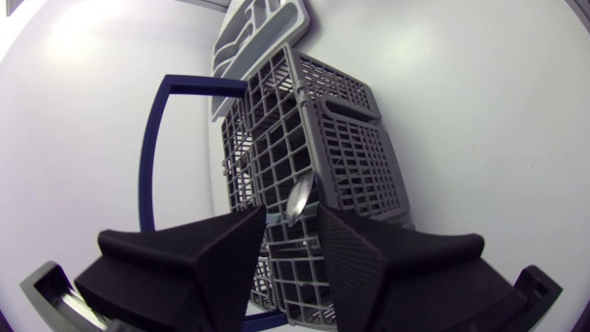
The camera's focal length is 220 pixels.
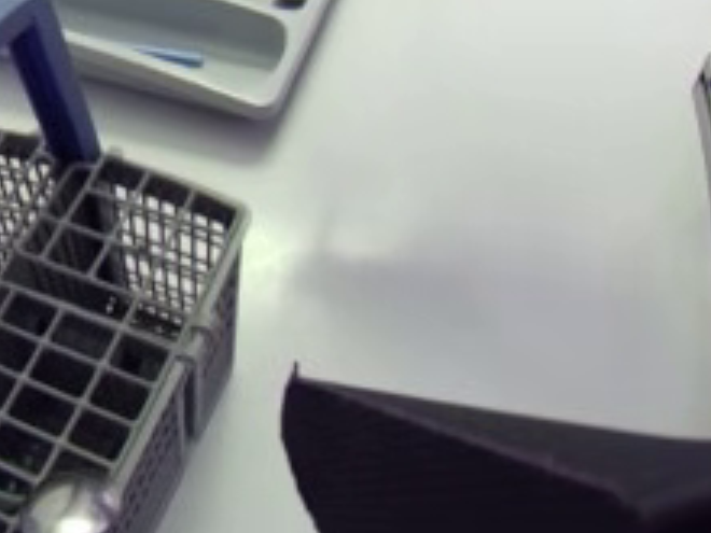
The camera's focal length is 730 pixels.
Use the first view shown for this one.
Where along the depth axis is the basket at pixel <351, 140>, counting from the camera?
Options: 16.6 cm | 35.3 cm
16.6 cm

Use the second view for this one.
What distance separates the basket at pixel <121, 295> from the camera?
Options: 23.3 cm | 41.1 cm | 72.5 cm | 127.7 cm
23.3 cm

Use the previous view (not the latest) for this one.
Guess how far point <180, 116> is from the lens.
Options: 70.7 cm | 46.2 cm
70.7 cm

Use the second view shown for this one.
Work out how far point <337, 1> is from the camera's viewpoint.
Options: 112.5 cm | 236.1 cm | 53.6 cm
53.6 cm

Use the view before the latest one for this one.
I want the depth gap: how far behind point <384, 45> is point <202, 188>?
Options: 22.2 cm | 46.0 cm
46.0 cm

